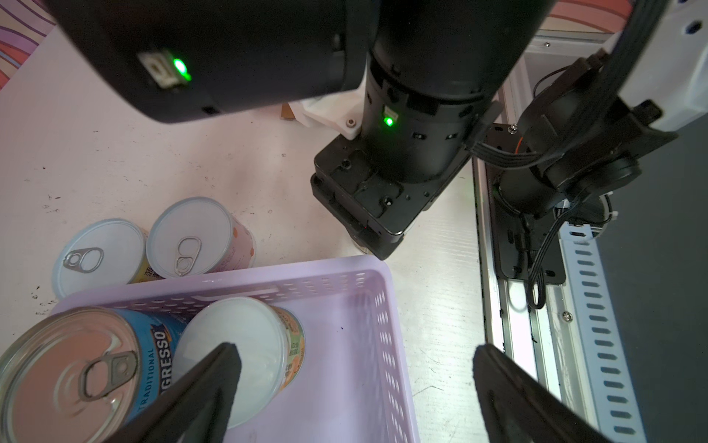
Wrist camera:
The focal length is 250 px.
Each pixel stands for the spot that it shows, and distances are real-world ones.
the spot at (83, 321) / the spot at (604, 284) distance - 454 millimetres
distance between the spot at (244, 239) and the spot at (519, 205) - 301 millimetres
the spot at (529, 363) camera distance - 244 millimetres
